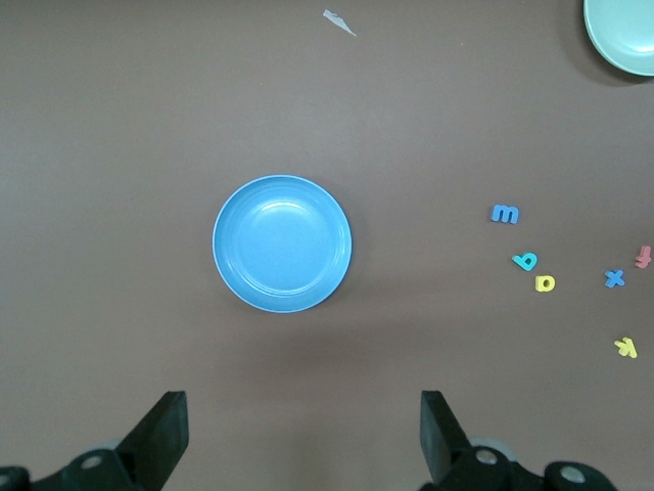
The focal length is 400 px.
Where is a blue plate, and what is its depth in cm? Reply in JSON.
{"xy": [282, 237], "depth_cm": 58.2}
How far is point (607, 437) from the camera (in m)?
0.625
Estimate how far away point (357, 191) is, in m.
0.579
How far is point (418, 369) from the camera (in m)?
0.613
